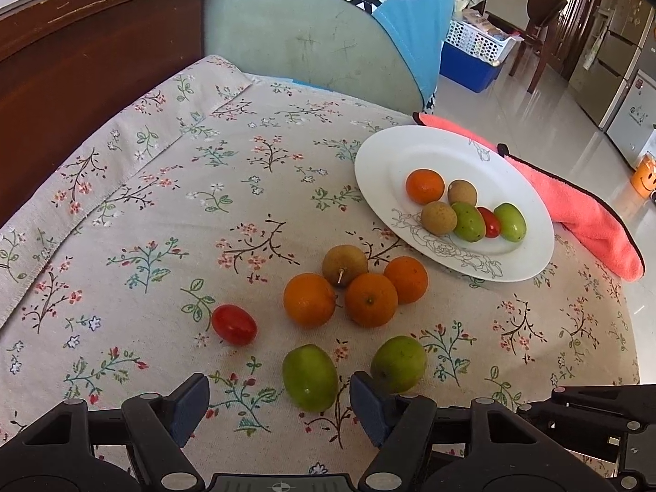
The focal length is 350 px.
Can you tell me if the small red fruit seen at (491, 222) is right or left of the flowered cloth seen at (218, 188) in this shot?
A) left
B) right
B)
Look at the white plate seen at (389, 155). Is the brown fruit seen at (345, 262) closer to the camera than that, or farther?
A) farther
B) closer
B)
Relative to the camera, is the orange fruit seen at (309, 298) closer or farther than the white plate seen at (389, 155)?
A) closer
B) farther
A)
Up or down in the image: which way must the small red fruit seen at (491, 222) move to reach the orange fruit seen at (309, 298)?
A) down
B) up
A)
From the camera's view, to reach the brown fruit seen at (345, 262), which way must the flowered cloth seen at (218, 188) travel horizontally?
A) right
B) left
A)
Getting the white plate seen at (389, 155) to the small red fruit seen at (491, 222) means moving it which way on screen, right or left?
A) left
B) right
B)
